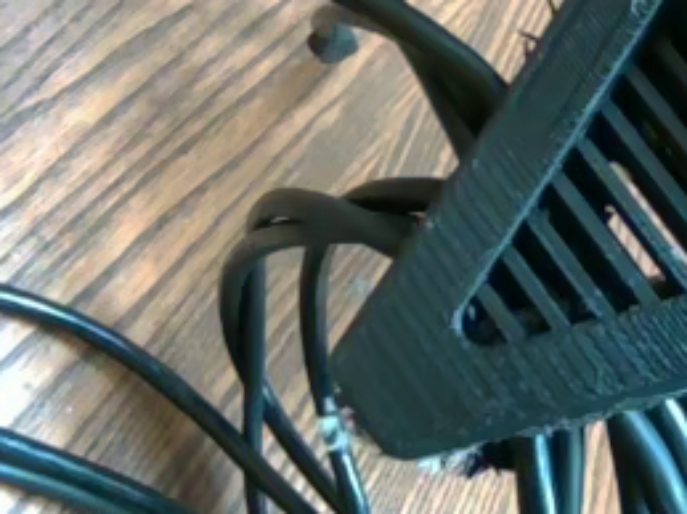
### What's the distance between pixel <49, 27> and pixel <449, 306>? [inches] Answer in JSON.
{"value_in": 6}

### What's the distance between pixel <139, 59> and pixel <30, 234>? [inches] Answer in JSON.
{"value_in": 2}

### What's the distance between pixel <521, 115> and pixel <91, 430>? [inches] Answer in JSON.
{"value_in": 5}

